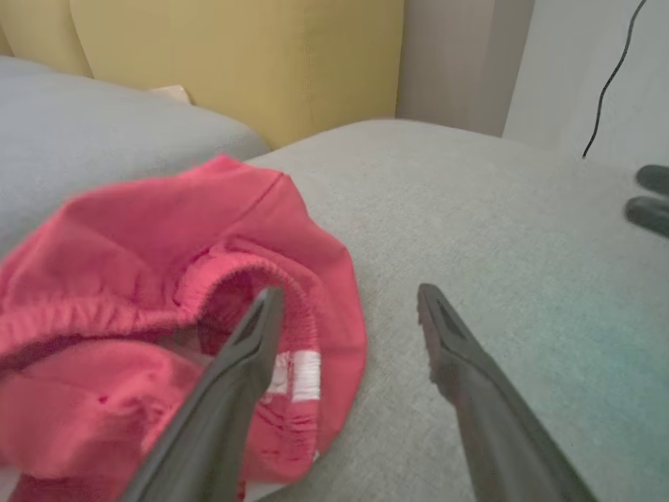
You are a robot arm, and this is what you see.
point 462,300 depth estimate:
22 centimetres
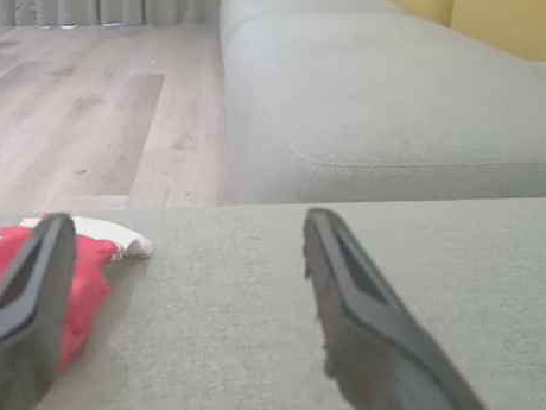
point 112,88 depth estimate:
226 centimetres
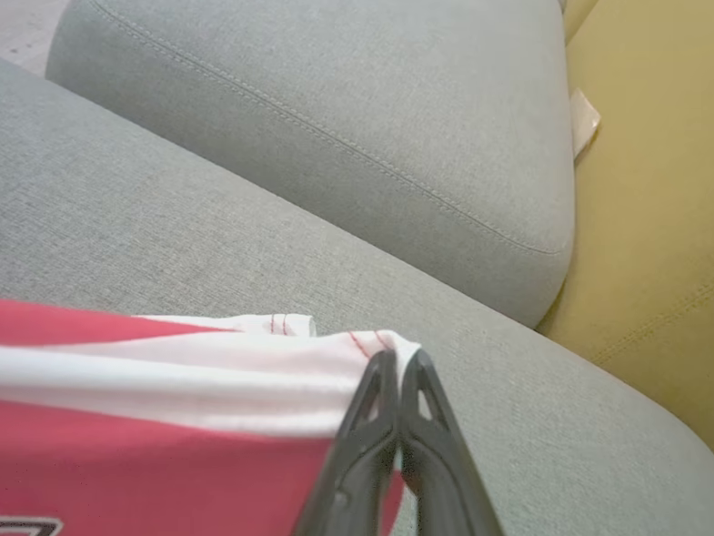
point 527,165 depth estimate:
50 centimetres
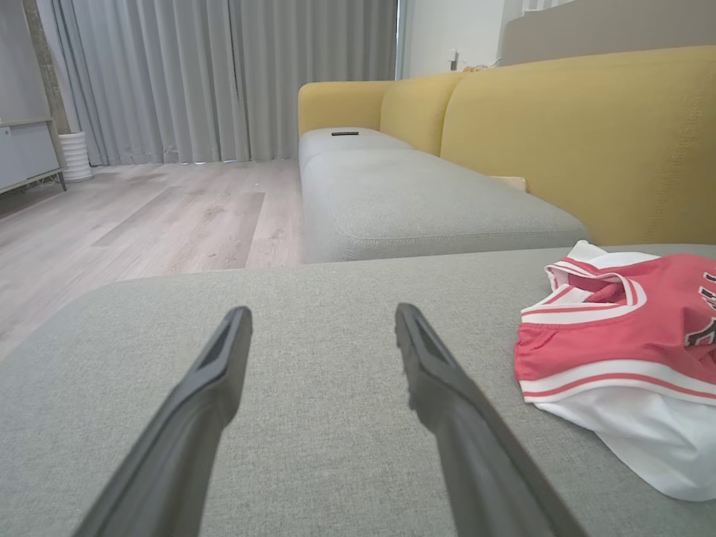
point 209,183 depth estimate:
272 centimetres
